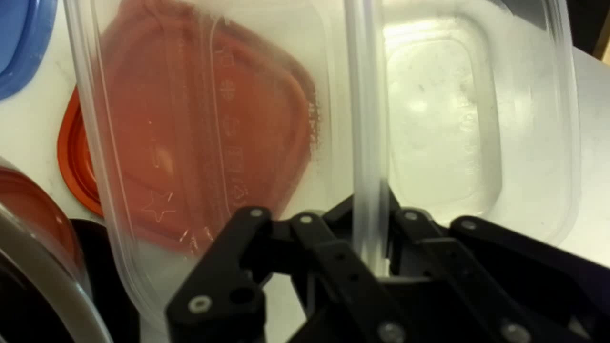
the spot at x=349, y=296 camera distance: 3.2 inches
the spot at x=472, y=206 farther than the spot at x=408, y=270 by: 6.8 inches
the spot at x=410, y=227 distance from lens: 4.9 inches
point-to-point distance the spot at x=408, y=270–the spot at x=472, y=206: 7.9 inches
